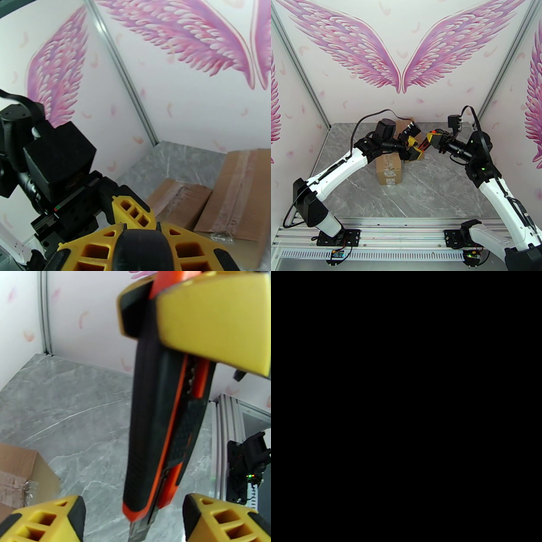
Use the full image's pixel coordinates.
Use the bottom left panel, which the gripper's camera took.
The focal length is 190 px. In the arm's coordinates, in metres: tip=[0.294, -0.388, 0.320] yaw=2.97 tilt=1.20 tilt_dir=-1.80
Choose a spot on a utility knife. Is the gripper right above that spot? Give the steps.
Utility knife: at (162, 427)
Going straight down, the gripper lands at: (140, 502)
Error right in the image ~ -0.001 m
Error up in the image ~ 0.015 m
Image right, in the arm's axes = (cos(yaw), sin(yaw)) = (cos(2.97), sin(2.97)) = (-0.985, 0.171)
Image up, in the arm's axes = (-sin(yaw), cos(yaw)) = (-0.171, -0.985)
Move = error right * image right + error up * image up = -0.001 * (-0.985, 0.171) + 0.015 * (-0.171, -0.985) = (-0.002, -0.015) m
New position = tip + move = (0.294, -0.388) + (-0.002, -0.015) = (0.292, -0.403) m
Distance to move = sqrt((-0.002)**2 + (-0.015)**2) = 0.015 m
Lined up (within 0.02 m)? 0.015 < 0.02, so yes
